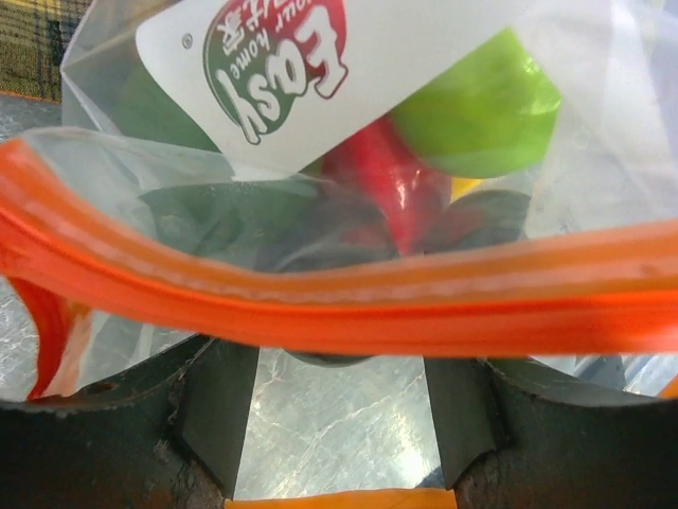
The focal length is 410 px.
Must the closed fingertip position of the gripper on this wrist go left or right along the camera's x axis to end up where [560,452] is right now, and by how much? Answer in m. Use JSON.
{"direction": "right", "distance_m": 0.031}

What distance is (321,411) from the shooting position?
0.224 m

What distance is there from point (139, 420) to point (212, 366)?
3.3 centimetres

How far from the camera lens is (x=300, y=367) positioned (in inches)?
8.52

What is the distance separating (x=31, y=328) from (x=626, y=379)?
0.486m

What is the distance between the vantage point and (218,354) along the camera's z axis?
10.0 cm

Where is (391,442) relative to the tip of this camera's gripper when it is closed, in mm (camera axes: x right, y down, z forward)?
(30, 96, 101)

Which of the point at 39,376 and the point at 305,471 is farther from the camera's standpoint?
the point at 305,471

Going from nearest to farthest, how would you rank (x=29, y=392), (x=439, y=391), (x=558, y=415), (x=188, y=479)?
(x=558, y=415) < (x=188, y=479) < (x=439, y=391) < (x=29, y=392)

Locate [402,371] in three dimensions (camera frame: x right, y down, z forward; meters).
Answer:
(0.035, 0.072, 0.254)

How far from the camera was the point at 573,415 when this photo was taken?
0.166 ft

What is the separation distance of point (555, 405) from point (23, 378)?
18.1 centimetres

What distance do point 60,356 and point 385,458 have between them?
181 millimetres

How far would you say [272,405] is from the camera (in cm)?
20.8

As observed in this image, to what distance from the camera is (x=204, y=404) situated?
0.089 m

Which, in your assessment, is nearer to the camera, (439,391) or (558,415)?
(558,415)

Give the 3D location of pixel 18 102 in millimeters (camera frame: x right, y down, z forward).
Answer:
(-121, -56, 152)

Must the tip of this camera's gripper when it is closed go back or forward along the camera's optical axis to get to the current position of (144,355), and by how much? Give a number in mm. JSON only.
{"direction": "forward", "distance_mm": 27}

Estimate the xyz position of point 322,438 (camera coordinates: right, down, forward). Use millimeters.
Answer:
(-13, 101, 224)

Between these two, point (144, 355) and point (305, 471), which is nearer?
point (144, 355)

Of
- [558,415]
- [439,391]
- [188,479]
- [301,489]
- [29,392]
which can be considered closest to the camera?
[558,415]

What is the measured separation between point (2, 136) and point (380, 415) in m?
0.224

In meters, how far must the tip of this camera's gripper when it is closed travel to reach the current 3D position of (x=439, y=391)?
0.047

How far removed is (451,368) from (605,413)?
65 millimetres

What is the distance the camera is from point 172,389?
76mm

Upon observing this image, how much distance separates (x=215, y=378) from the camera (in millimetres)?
96

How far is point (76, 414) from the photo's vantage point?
4.8 cm
